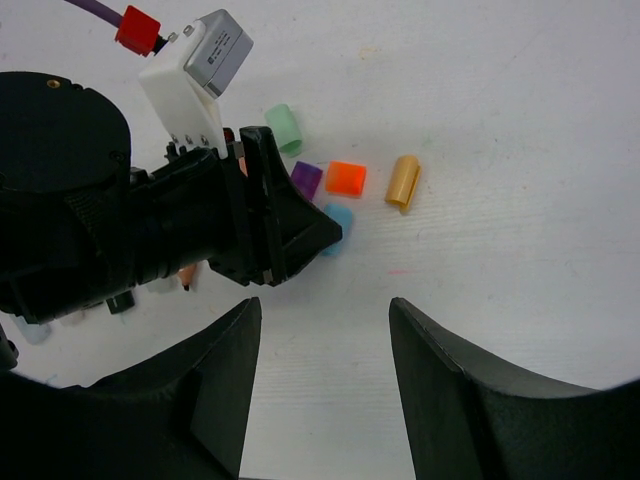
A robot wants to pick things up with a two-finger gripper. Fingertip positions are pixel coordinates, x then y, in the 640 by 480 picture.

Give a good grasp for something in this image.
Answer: [[379, 177], [429, 190]]

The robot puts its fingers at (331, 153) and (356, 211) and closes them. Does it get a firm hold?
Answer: Yes

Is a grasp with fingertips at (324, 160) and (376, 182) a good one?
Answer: Yes

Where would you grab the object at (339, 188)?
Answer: [[341, 207], [352, 153]]

